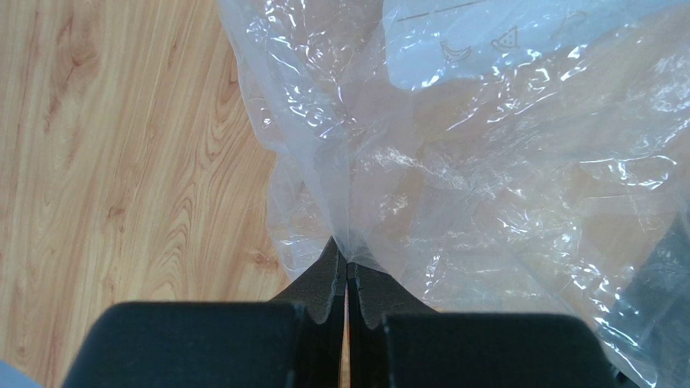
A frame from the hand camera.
1. Give the depth of the wooden table at [121, 161] relative to the camera. A rough figure will do. Answer in a sentence. (Use "unknown" if it's out of view.)
Its depth is about 37cm.
